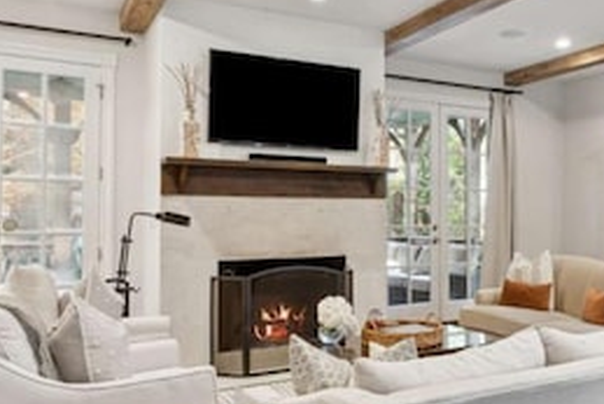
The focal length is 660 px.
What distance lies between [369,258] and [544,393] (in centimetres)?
387

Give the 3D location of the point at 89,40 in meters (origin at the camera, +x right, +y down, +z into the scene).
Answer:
(-1.48, -1.19, 5.56)

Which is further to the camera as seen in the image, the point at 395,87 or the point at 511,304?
the point at 395,87

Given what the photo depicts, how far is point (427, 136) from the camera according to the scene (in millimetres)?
6652

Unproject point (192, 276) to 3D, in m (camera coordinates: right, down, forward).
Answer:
(-0.71, 0.54, 5.06)

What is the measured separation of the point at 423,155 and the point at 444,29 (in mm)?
1786

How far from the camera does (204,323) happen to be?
199 inches

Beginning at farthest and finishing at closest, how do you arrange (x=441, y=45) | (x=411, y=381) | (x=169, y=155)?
(x=441, y=45) → (x=169, y=155) → (x=411, y=381)

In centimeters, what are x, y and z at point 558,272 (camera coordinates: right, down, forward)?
(209, 57, 509)

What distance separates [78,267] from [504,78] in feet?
14.6

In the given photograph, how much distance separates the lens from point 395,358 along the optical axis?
212 centimetres

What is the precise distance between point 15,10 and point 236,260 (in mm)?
2319

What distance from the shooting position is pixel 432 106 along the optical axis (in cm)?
667

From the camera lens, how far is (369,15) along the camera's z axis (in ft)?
17.1

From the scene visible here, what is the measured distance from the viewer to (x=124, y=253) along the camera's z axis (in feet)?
15.9

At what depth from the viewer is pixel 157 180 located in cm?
507

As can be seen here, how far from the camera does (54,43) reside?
18.0 ft

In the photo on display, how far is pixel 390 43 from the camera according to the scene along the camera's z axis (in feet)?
18.3

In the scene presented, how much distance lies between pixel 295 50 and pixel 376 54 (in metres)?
0.70

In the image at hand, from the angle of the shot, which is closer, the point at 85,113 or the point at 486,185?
the point at 85,113

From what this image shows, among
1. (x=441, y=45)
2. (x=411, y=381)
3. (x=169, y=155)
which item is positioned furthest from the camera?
(x=441, y=45)

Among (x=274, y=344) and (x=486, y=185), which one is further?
(x=486, y=185)

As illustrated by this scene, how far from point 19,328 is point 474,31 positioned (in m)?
4.17
